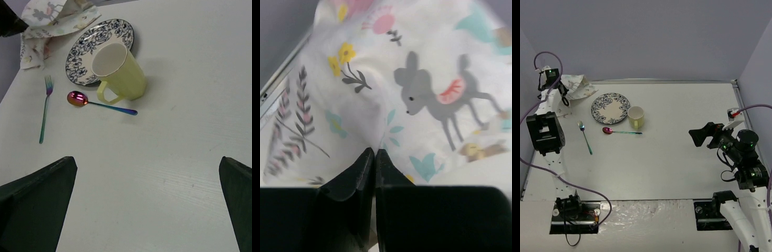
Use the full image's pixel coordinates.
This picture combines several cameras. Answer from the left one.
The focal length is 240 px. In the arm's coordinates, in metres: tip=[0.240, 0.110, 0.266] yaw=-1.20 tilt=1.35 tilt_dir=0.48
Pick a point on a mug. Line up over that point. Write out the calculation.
Mug: pixel (118, 73)
Where the gripper would land: (221, 213)
Gap right in the image ≈ -0.137 m
Gap up in the image ≈ 0.241 m
Image right, in the arm's axes = (cos(yaw), sin(yaw)) = (cos(-1.20), sin(-1.20)) = (0.362, -0.932)
Image up, in the arm's axes = (-sin(yaw), cos(yaw)) = (0.932, 0.362)
Move = gap right × image right + gap up × image up = -0.137 × (0.362, -0.932) + 0.241 × (0.932, 0.362) = (0.175, 0.215) m
Target = tip + move = (0.240, 0.110) + (0.175, 0.215) = (0.415, 0.325) m
Distance to move = √(0.175² + 0.215²) = 0.277 m
Lined up before moving (within 0.02 m)? 0.277 ≥ 0.02, so no
